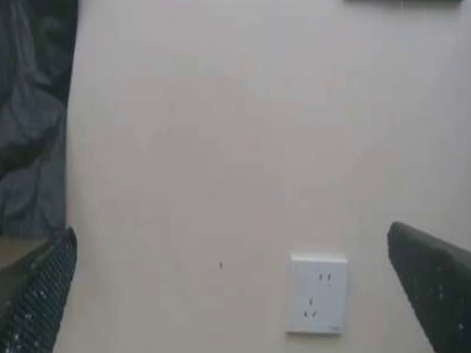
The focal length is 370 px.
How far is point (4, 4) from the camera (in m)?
0.458
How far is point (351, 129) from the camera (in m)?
0.554
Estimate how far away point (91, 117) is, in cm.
52.6
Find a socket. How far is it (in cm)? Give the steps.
Location: (316, 294)
Opposite edges: (286, 293), (346, 294)
Span in pixels = √((346 − 286)² + (294 − 293)²) = 60 px
True span ≈ 9.6 cm
Depth = focal length × true span ÷ span in pixels = 370 × 9.6 ÷ 60 = 59.2 cm
